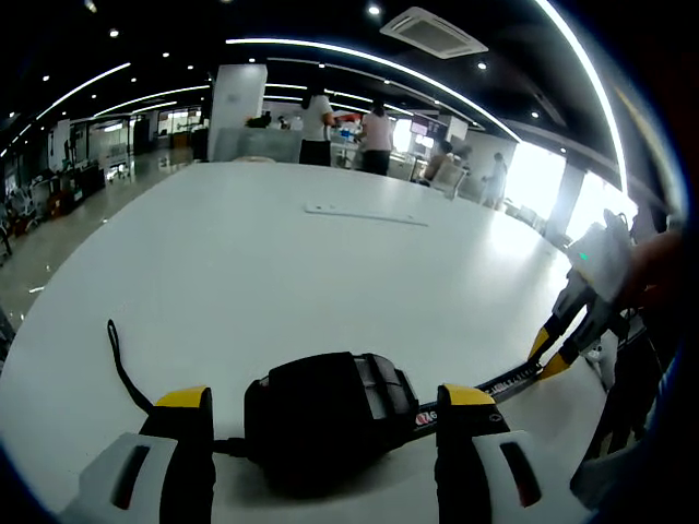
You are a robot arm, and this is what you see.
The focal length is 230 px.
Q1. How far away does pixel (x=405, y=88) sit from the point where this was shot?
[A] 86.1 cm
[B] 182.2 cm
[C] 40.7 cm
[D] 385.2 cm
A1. [D]

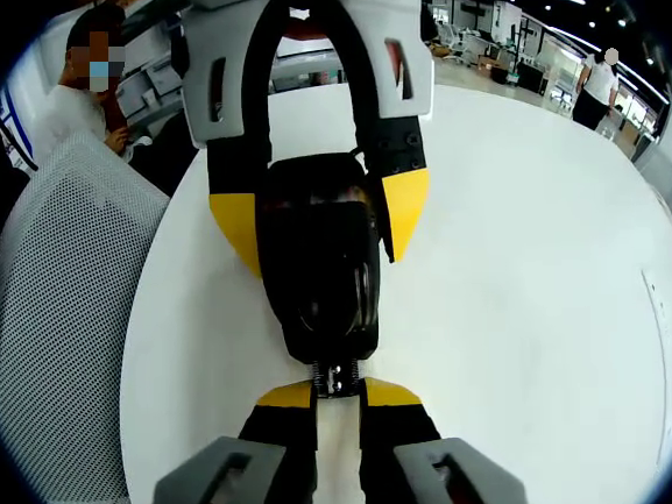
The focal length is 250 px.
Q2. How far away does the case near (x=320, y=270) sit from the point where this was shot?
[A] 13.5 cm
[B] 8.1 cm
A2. [B]

